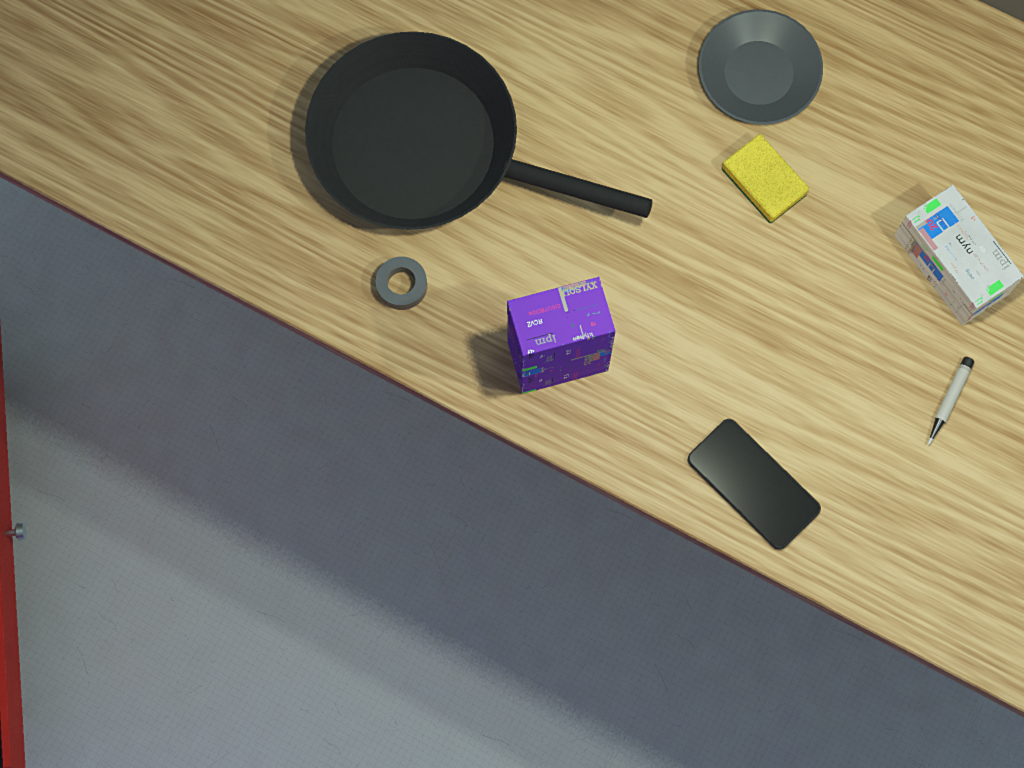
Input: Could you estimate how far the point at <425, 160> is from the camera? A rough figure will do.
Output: 2.2m
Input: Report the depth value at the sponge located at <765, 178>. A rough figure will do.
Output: 2.2m
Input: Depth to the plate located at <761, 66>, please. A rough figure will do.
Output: 2.2m
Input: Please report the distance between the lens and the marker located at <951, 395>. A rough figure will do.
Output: 2.1m
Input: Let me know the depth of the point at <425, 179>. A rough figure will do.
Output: 2.2m
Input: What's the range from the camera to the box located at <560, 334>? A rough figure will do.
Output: 2.0m
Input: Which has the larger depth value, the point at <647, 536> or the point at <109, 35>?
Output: the point at <647, 536>
